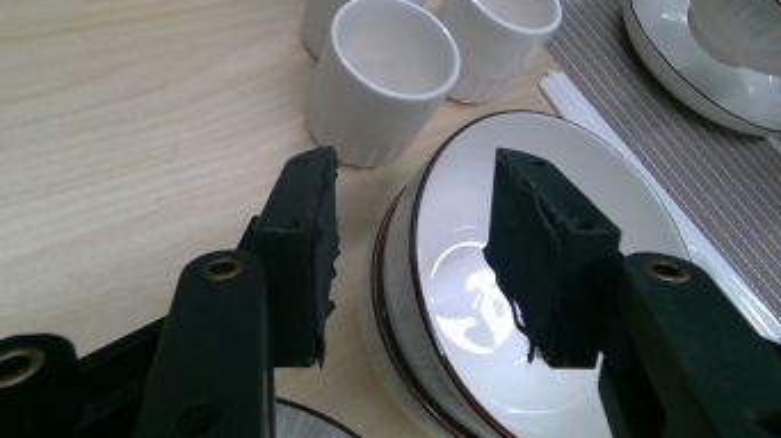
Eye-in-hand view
Q1. What would a ruler say the small white cup at column 412, row 46 is, lengthwise? Use cm.
A1. about 8.4 centimetres

Q2. In the real world, how wide is the small white cup at column 412, row 46? Use cm.
A2. about 5.6 centimetres

Q3. The top bowl at column 773, row 19 or the white plate at column 763, row 103: which one is nearer the camera?
A3. the top bowl

